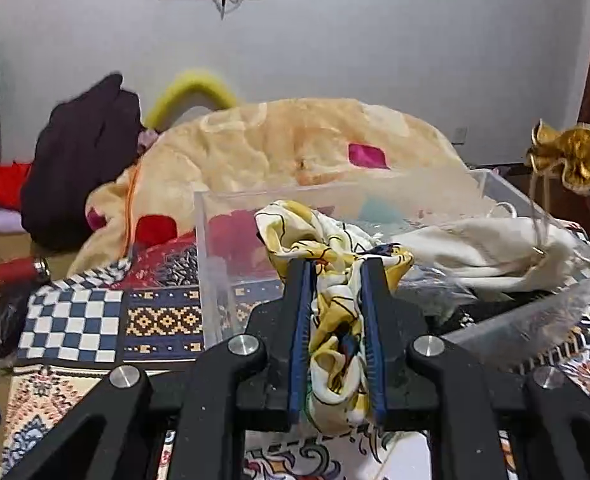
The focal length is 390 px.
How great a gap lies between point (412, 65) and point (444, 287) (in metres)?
1.613

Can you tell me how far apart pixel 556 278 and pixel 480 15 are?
5.882 feet

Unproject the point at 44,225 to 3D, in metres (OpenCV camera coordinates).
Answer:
(-0.517, -0.006, 0.687)

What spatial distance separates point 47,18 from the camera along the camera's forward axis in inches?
44.58

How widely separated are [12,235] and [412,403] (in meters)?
1.012

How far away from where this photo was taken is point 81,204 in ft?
2.209

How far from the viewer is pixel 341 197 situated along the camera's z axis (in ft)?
0.982

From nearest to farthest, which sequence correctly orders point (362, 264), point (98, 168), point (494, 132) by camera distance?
point (362, 264), point (98, 168), point (494, 132)

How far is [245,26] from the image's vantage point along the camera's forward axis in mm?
1341

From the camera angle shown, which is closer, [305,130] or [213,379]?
[213,379]

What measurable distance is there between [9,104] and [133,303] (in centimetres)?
159.1

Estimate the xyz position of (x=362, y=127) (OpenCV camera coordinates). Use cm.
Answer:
(14.7, -24.6, 82.2)

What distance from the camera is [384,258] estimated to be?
0.445ft

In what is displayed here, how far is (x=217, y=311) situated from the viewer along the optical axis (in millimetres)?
191

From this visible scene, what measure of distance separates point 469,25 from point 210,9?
1.174 metres

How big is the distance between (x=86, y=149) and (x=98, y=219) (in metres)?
0.197

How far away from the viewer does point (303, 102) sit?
83.6 cm

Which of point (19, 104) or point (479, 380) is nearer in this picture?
point (479, 380)

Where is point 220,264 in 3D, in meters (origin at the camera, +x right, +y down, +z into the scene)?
(-0.057, 0.020, 0.296)

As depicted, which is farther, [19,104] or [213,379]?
[19,104]

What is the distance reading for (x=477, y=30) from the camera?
1503 mm

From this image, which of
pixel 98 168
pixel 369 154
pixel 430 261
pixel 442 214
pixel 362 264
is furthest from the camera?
pixel 369 154

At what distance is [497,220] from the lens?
0.770 feet
